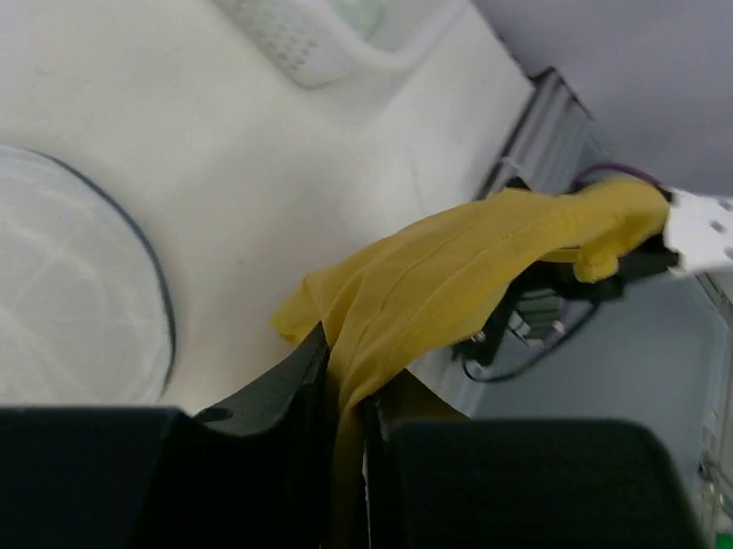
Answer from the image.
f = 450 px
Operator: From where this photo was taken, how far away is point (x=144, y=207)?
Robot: Its depth is about 276 mm.
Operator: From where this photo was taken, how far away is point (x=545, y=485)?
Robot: Its depth is about 30 mm.
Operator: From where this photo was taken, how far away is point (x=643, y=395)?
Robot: Its depth is about 566 mm.
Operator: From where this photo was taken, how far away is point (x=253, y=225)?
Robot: Its depth is about 313 mm.
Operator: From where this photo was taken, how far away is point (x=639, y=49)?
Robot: Its depth is about 492 mm.
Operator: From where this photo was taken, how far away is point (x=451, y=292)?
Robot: Its depth is about 100 mm.
